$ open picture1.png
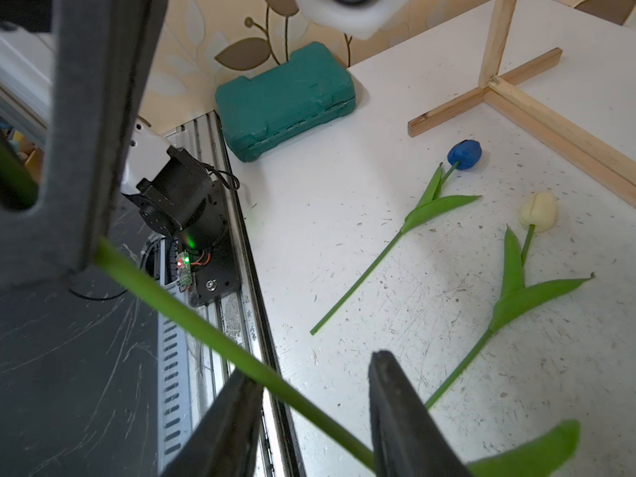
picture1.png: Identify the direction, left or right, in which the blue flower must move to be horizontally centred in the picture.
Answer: left
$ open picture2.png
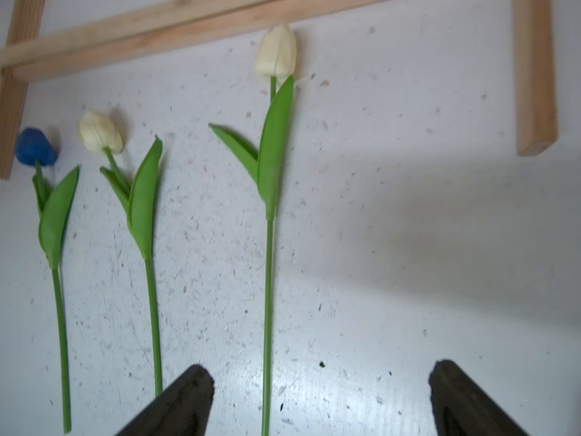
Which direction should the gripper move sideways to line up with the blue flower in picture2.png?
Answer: left
